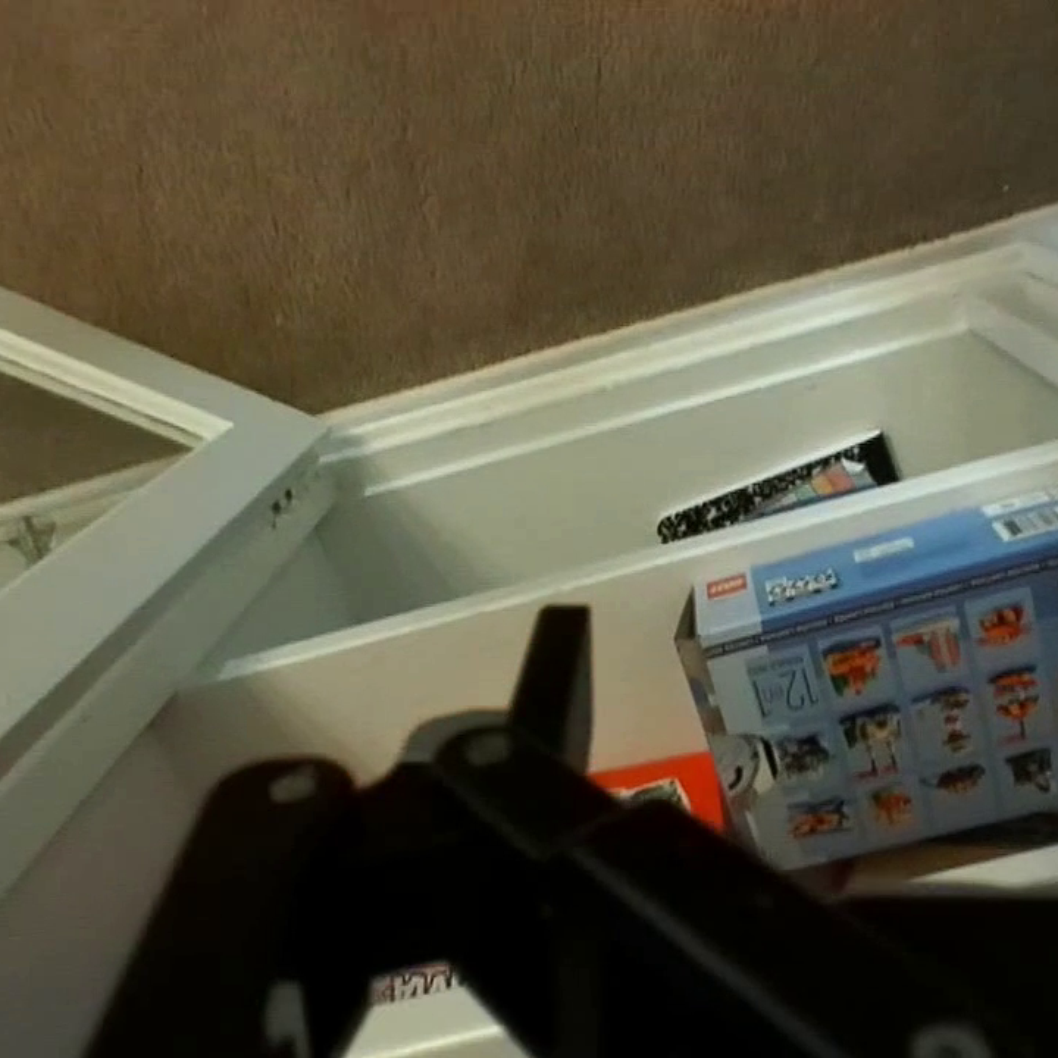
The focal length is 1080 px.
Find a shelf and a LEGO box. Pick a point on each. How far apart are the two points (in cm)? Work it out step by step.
Shelf: pixel (357, 682), depth ≈ 56.4 cm
LEGO box: pixel (945, 689), depth ≈ 49.9 cm
Difference in the image plane ≈ 29.1 cm
Depth difference = 56.4 - 49.9 = 6.5 cm
Total distance = √(difference in the image plane² + depth difference²) = √(29.1² + 6.5²) = 29.8 cm
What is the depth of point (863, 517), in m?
0.540
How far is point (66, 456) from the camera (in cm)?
90.8
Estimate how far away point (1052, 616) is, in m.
0.487
